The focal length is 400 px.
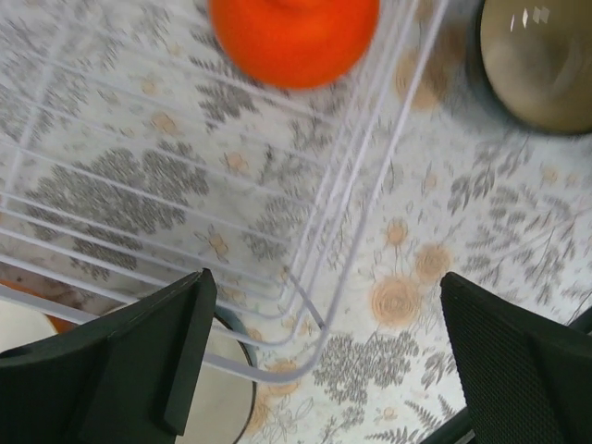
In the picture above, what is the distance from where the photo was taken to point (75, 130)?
0.30 meters

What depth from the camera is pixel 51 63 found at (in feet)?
0.97

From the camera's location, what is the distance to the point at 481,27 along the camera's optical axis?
0.23 m

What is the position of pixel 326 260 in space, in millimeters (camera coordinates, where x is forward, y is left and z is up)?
(306, -24, -30)

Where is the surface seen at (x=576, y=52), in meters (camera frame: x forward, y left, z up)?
(0.267, -0.201, 0.122)

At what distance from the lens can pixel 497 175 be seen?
30.3 centimetres

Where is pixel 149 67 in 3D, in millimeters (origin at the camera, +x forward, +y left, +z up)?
(296, 105, 111)

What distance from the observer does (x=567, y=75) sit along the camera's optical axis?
27.4 cm

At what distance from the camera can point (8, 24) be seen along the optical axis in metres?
0.29

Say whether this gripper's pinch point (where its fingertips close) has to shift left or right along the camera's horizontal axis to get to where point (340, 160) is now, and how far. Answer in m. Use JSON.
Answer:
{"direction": "right", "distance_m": 0.023}

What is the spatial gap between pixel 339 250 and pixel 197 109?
0.15 metres

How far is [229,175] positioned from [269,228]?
4.9 cm

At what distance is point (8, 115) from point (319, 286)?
0.829ft

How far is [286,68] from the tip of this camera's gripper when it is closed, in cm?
15.0

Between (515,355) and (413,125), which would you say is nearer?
(515,355)

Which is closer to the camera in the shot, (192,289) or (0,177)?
(192,289)

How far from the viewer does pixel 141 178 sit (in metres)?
0.30

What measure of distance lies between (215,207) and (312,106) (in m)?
0.10

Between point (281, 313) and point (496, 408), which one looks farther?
point (281, 313)

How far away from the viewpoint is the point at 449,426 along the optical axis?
315 millimetres

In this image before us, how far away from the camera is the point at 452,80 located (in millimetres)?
298

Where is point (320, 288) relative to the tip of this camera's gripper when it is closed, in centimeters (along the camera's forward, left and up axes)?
(15.8, -0.8, -3.1)

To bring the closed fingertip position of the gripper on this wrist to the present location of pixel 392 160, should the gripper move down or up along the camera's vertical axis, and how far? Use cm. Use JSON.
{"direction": "up", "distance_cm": 6.8}

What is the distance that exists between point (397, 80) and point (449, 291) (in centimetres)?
21.3

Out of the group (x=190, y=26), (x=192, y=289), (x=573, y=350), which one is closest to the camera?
(x=573, y=350)

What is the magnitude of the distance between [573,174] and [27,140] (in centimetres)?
41.6

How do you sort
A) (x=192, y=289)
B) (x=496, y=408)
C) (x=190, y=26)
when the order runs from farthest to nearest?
(x=190, y=26)
(x=192, y=289)
(x=496, y=408)
